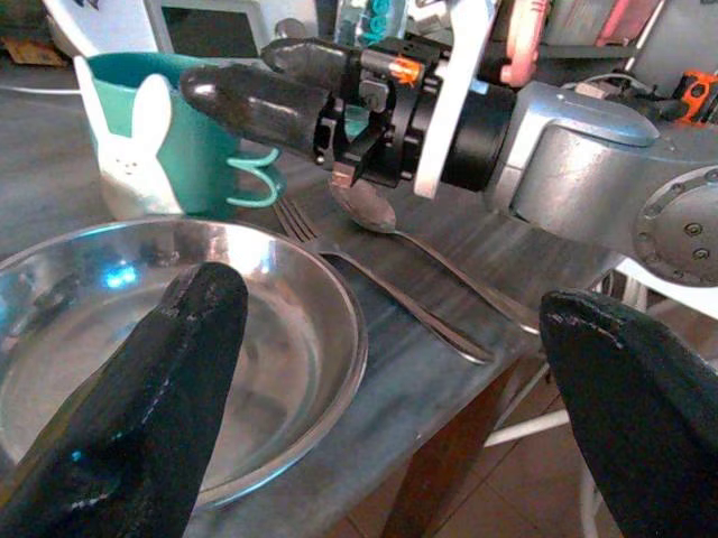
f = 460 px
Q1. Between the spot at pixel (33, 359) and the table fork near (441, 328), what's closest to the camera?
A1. Looks like the spot at pixel (33, 359).

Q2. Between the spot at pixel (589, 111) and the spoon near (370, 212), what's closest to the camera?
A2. Looks like the spot at pixel (589, 111).

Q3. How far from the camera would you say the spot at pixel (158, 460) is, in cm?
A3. Roughly 6.1 cm.

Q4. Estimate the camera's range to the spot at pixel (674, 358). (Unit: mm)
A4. 68 mm.

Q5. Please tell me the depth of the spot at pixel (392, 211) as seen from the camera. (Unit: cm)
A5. Approximately 33.3 cm.

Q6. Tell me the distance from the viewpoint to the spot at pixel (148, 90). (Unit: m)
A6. It's about 0.206 m away.

